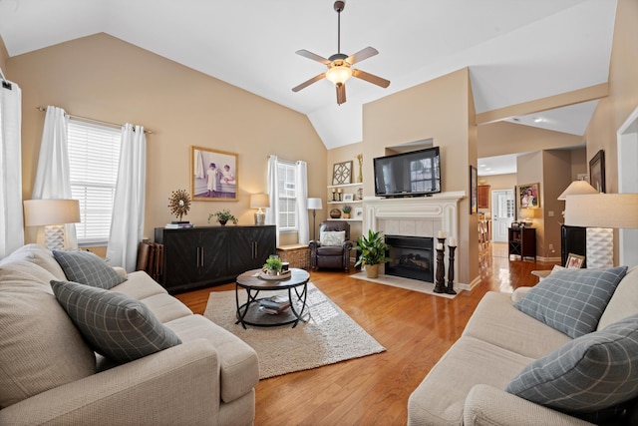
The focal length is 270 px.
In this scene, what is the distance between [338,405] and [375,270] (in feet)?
10.4

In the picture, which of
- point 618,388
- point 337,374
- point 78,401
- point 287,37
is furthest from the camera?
point 287,37

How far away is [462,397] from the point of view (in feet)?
3.35

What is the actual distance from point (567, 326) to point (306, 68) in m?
4.41

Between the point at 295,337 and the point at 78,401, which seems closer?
the point at 78,401

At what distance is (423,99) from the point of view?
14.5ft

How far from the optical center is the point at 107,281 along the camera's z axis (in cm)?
229

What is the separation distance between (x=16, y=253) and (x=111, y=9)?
10.1ft

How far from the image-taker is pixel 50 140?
3.15 metres

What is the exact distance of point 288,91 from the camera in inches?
203

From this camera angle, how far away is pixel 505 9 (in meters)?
3.06

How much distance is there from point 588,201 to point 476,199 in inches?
93.5

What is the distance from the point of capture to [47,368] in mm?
896

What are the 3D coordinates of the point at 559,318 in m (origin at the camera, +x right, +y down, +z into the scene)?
(1.37, 0.60, 1.54)

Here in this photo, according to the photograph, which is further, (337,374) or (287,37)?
(287,37)

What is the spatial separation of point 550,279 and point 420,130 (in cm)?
322

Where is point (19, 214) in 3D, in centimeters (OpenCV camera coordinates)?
(-299, 2, 269)

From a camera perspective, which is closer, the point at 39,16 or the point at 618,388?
the point at 618,388

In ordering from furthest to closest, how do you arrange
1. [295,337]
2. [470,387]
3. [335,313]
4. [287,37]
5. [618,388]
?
[287,37], [335,313], [295,337], [470,387], [618,388]

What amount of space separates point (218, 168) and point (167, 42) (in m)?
1.89

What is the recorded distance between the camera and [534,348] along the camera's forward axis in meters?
1.40

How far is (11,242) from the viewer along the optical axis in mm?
2660

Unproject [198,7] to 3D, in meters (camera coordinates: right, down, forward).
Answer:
(-1.39, -2.37, 3.11)
